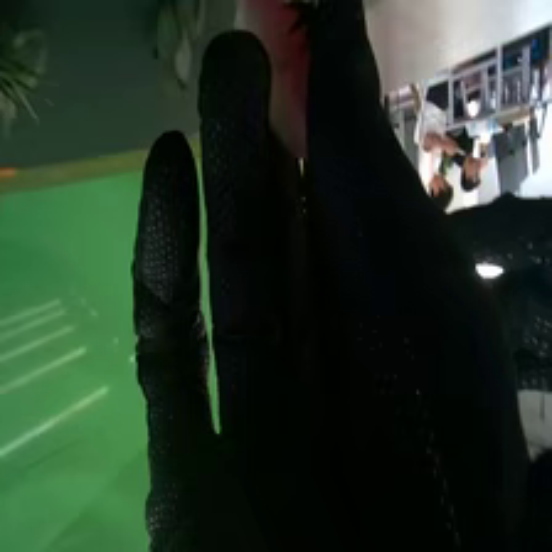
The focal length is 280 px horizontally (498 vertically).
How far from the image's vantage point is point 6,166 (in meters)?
0.236

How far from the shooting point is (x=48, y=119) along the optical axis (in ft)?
0.733

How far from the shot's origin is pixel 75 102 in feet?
0.732
